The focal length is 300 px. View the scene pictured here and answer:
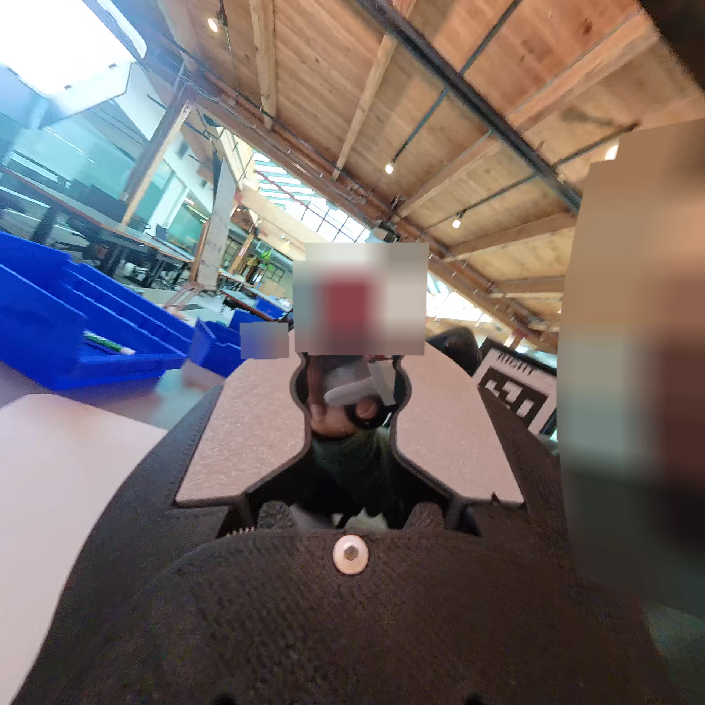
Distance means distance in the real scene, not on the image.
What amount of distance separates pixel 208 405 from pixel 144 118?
6983 mm

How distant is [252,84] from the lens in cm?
419.4

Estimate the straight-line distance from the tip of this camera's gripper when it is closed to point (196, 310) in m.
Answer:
1.521

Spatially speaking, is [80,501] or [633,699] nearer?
[633,699]

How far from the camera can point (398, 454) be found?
0.236 feet

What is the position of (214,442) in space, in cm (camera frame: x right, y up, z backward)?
(-3.5, -2.2, -7.4)

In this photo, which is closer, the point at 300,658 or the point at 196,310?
the point at 300,658

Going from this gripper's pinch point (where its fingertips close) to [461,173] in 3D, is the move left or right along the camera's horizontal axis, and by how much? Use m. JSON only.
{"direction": "right", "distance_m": 1.224}

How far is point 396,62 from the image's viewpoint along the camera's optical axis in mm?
2787

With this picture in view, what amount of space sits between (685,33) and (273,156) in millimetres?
4904

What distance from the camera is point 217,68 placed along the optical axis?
4.272 m

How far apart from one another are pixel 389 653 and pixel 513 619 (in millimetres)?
19

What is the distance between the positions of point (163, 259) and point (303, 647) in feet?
16.495

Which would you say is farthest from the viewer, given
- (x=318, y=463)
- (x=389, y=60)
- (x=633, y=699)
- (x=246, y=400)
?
(x=389, y=60)

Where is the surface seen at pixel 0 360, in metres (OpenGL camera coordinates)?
(-0.414, -0.010, -0.348)

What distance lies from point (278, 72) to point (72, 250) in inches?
133.92

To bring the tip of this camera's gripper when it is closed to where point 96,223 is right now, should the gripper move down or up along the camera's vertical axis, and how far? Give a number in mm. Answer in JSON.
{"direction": "up", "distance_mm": 1103}

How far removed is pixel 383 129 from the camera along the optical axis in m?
3.687

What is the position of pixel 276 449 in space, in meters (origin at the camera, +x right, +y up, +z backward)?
(-0.019, -0.024, -0.072)

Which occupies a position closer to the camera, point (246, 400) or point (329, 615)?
point (329, 615)

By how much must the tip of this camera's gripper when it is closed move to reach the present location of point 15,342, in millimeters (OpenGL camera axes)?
(-390, 3, -199)

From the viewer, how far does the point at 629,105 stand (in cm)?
214.5

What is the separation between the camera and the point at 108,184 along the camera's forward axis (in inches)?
187.11

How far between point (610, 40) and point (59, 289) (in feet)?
10.151

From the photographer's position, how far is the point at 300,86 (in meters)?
3.735

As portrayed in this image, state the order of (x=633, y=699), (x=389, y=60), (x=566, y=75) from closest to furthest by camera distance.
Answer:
(x=633, y=699) < (x=566, y=75) < (x=389, y=60)

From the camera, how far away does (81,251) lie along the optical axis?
3688 millimetres
